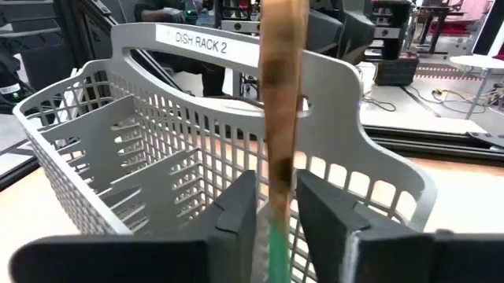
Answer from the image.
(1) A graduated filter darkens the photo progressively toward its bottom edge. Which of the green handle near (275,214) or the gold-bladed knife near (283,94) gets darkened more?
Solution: the green handle
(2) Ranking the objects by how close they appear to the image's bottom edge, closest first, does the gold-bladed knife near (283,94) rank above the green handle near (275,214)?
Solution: no
